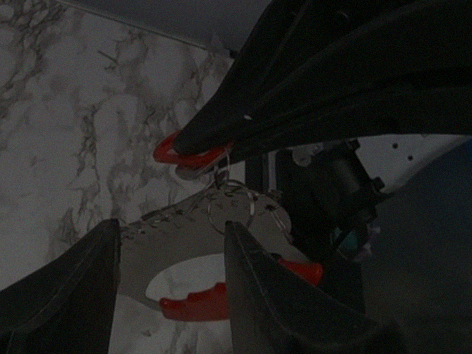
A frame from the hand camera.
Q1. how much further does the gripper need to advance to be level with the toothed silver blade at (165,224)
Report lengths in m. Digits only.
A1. 0.03

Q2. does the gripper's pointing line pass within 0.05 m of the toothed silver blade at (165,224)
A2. yes

